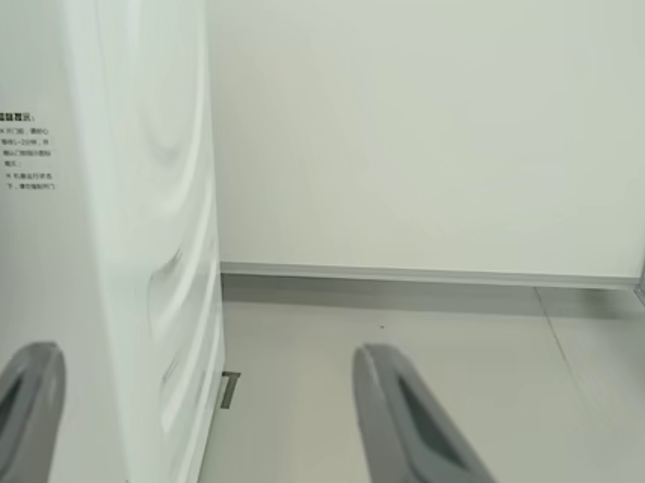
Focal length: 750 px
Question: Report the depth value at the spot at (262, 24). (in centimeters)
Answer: approx. 100.3 centimeters

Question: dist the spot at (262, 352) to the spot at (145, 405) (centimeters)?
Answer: approx. 51.7 centimeters

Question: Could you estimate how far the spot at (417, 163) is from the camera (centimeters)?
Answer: approx. 106.0 centimeters

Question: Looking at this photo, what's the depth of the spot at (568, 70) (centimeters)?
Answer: approx. 101.4 centimeters

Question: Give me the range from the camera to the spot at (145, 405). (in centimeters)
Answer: approx. 51.1 centimeters

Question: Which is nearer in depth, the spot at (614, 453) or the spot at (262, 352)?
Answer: the spot at (614, 453)

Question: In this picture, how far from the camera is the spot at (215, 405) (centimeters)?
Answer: approx. 89.8 centimeters

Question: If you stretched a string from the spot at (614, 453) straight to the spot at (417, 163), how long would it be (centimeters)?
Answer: approx. 44.1 centimeters

